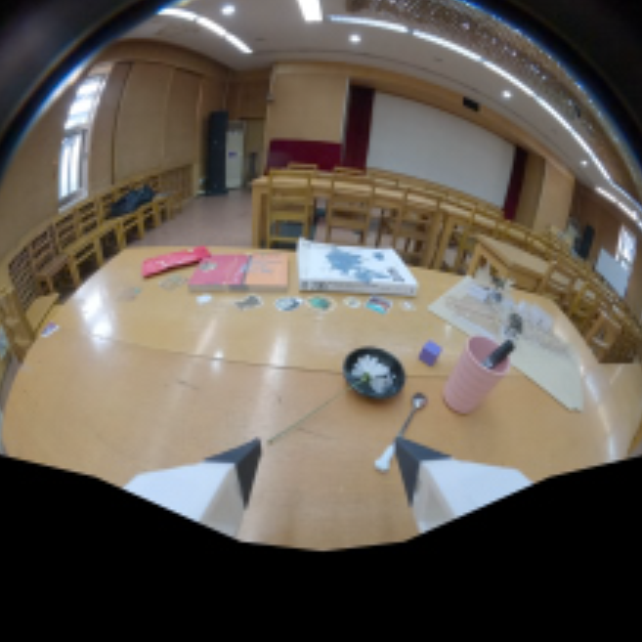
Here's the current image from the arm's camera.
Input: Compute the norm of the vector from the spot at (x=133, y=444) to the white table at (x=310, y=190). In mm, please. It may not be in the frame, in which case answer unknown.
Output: unknown
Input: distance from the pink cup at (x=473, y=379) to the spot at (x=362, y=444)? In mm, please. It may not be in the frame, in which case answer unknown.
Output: 172 millimetres
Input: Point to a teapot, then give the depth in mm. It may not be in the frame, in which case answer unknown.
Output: unknown
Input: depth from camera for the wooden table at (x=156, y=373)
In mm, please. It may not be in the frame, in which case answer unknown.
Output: 338 millimetres
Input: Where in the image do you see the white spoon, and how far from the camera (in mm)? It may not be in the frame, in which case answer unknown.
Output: (x=403, y=429), 311 millimetres
